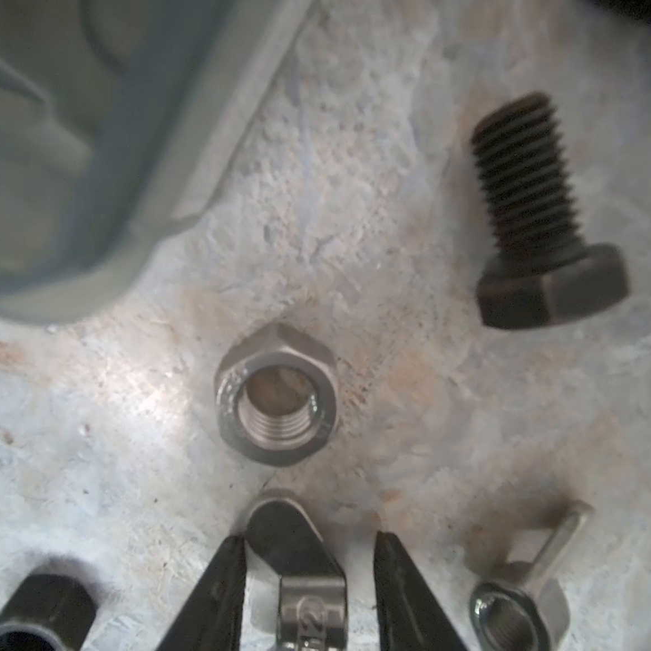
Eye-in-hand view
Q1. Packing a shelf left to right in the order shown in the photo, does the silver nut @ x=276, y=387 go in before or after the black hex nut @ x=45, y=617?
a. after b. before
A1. a. after

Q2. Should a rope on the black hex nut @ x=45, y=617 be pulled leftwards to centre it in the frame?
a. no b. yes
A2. a. no

